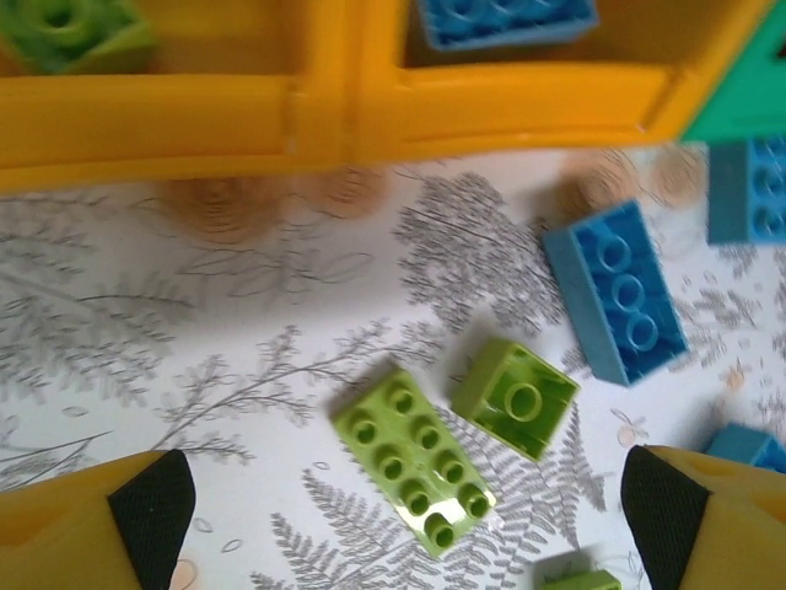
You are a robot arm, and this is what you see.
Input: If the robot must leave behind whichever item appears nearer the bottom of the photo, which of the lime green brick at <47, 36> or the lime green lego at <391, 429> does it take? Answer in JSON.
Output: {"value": "the lime green brick"}
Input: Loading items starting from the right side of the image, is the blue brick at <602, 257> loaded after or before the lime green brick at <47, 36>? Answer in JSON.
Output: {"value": "before"}
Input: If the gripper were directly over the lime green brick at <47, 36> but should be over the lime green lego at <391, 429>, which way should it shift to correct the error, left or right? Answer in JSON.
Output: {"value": "right"}
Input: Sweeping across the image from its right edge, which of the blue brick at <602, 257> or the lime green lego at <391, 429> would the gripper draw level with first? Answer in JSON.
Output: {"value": "the blue brick"}
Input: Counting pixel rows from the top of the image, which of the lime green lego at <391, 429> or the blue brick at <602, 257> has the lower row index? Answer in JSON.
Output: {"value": "the blue brick"}
